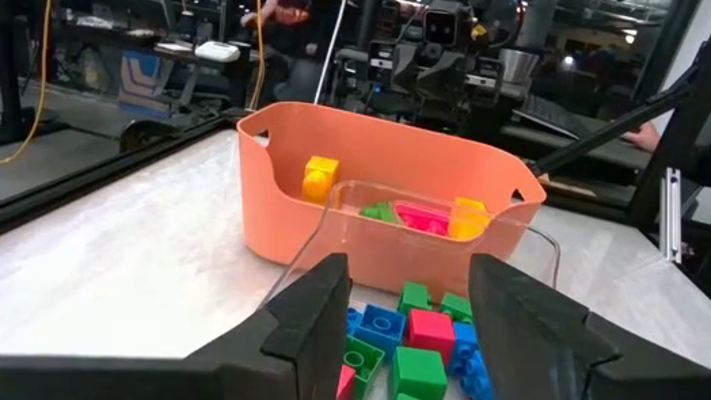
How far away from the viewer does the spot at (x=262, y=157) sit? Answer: 0.363 m
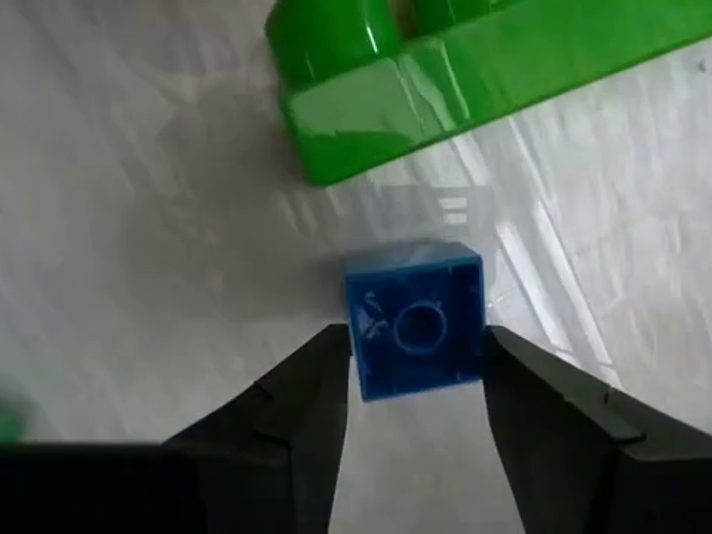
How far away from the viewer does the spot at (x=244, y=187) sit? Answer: 0.124 m
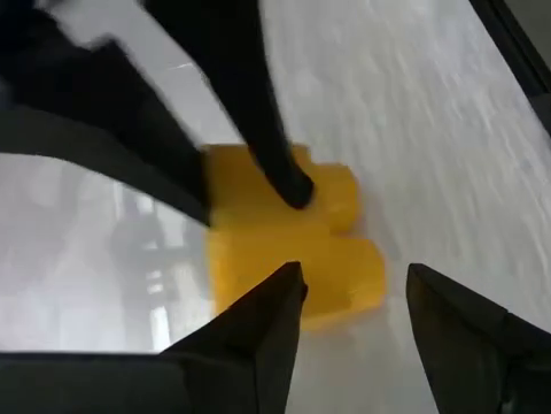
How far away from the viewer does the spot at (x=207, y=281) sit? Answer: 0.159 m
